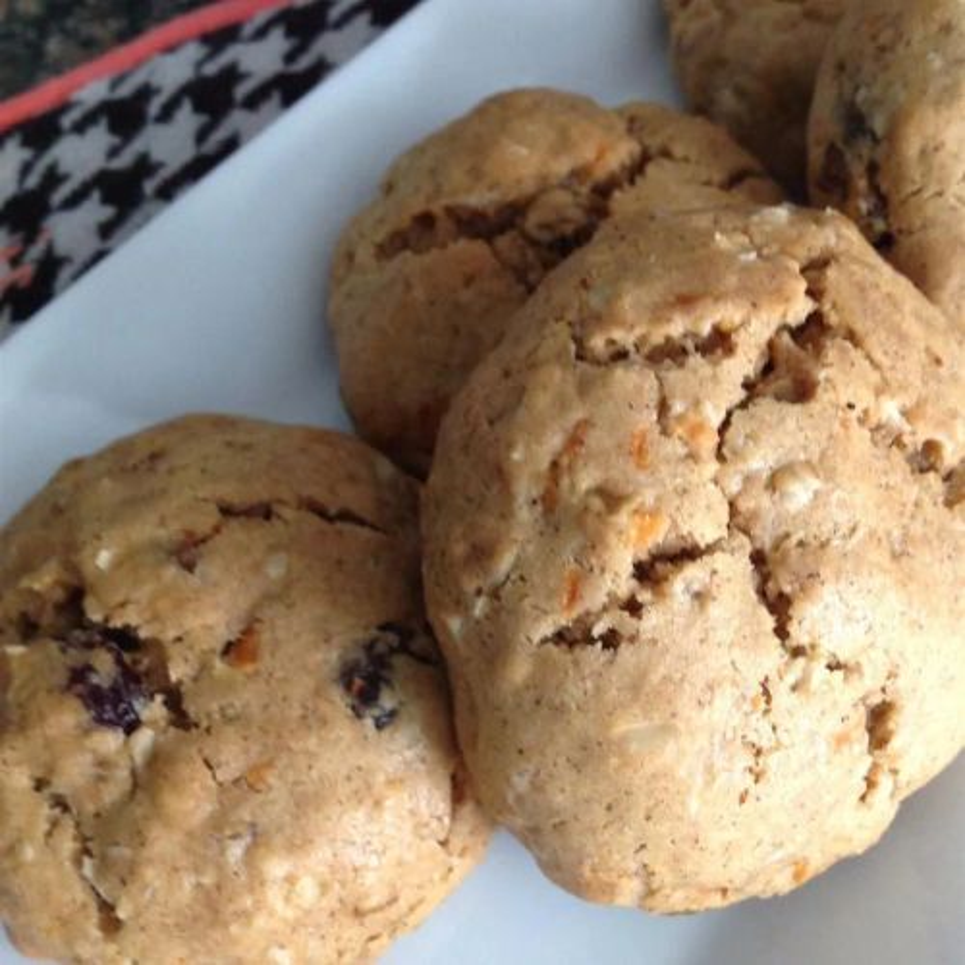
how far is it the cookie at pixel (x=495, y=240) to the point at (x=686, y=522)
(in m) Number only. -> 0.070
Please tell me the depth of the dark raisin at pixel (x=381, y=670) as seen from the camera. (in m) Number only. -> 0.278
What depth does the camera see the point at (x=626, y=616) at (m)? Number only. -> 0.253
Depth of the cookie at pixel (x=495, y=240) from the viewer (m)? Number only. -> 0.308
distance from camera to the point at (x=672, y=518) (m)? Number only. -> 0.253
